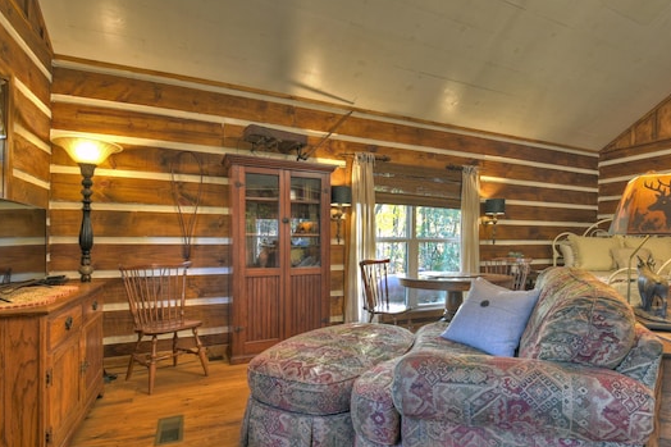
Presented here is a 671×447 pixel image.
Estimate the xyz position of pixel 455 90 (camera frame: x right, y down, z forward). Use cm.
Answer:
(134, -146, 393)

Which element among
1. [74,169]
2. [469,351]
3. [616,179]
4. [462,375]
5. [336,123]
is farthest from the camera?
[616,179]

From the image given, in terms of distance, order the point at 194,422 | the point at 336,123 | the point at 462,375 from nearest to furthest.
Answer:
the point at 462,375 < the point at 194,422 < the point at 336,123

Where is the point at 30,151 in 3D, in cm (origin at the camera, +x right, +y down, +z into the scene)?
(-206, -48, 264)

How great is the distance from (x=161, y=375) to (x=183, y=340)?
1.47ft

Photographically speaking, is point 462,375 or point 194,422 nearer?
point 462,375

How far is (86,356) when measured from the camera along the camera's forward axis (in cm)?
218

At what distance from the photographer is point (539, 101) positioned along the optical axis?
424 centimetres

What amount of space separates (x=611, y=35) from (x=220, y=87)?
3911 mm

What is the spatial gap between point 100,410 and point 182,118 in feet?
7.78

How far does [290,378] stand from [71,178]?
2.61 meters

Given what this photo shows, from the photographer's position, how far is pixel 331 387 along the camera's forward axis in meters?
1.58

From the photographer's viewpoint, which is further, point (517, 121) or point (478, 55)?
point (517, 121)

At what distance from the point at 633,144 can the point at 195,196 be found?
228 inches

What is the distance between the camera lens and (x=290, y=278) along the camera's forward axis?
326cm

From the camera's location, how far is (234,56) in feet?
10.7

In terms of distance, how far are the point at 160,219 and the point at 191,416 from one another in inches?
68.5

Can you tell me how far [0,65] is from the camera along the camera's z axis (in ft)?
7.33

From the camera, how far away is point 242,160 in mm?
3109

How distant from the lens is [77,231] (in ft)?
10.1

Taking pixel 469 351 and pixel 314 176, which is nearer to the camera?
pixel 469 351

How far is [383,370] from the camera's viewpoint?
1547mm

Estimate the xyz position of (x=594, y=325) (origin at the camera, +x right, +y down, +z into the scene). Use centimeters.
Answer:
(88, 35, 113)
